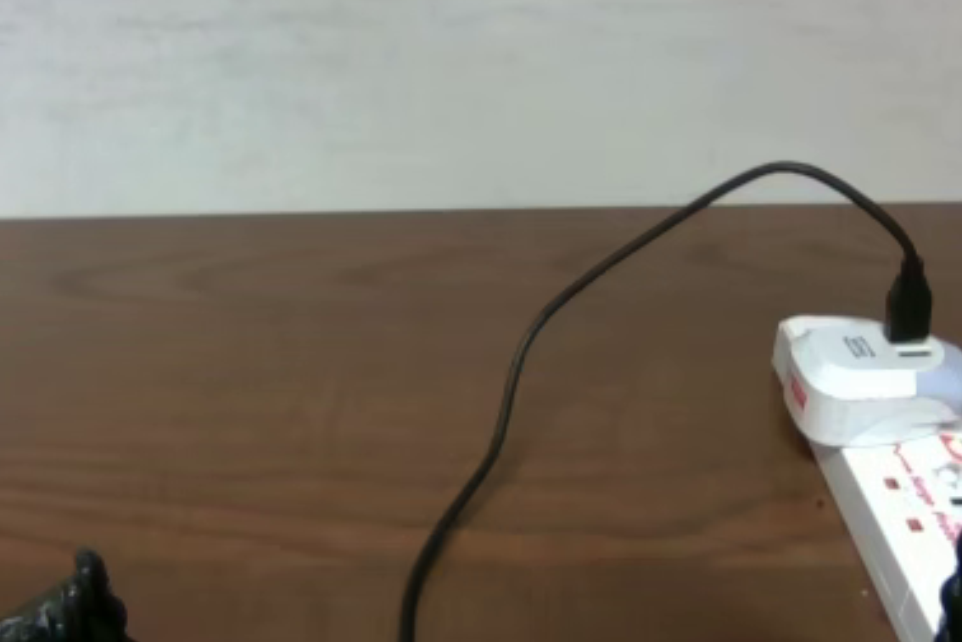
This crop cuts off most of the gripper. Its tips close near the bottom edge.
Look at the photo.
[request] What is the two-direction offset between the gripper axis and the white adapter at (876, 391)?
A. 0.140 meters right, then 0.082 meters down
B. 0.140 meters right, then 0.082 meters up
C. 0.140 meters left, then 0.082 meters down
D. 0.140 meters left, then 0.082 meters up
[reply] A.
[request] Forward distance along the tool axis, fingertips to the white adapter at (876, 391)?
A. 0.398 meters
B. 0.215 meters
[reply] B.
